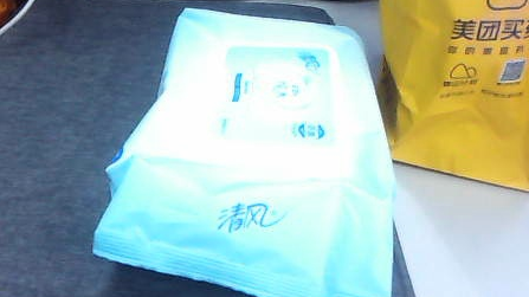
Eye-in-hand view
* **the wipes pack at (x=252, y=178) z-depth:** 22 cm.
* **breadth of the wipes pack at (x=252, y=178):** 12 cm.
